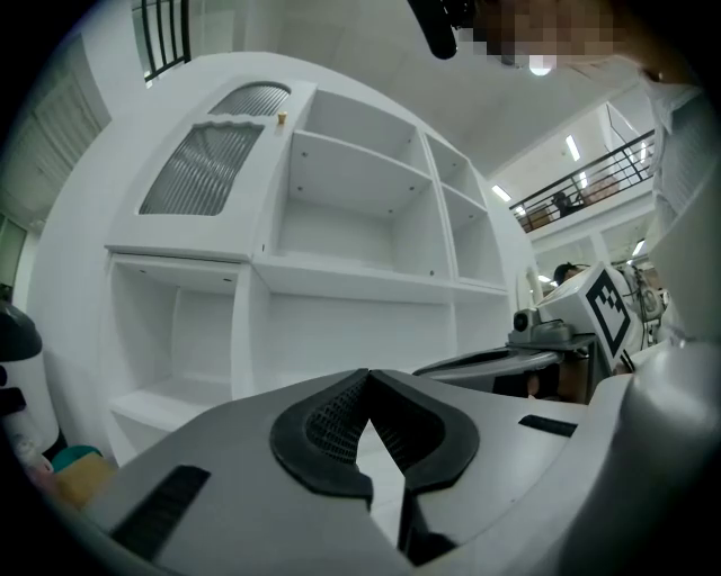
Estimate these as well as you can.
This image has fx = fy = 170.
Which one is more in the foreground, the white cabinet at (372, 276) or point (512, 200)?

the white cabinet at (372, 276)

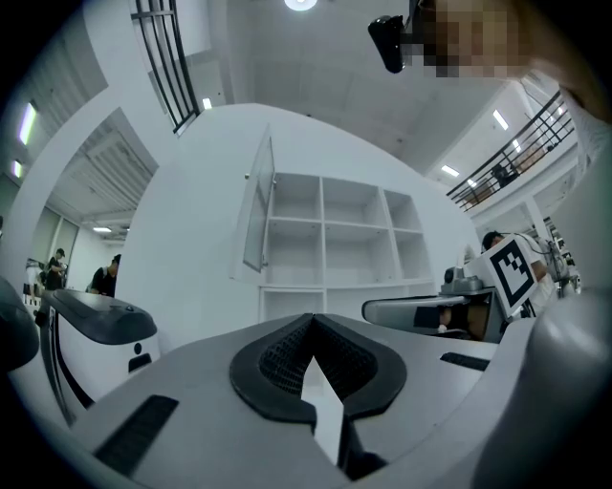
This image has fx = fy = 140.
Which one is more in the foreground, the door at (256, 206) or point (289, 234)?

the door at (256, 206)

